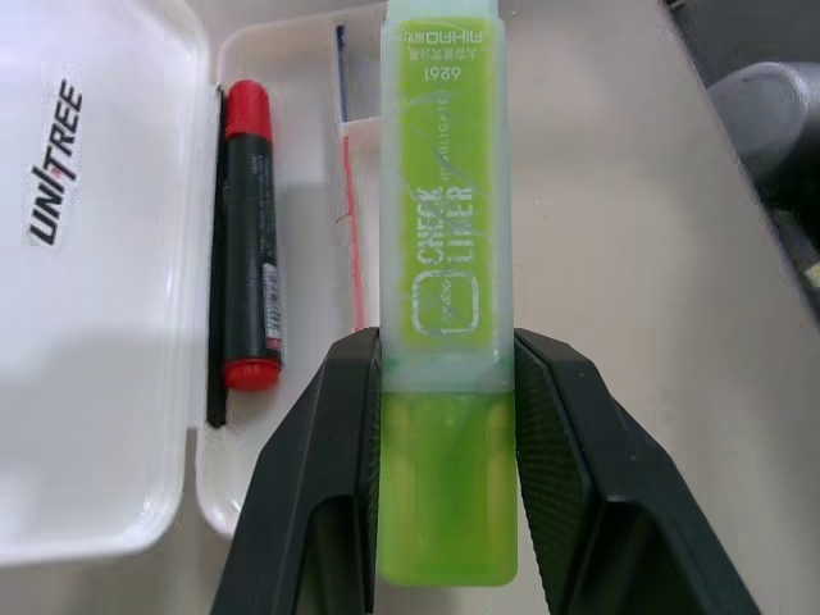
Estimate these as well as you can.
Q: What width must the gripper clear to close on the marker located at (x=251, y=368)? I need it in millimeters.
A: 15 millimeters
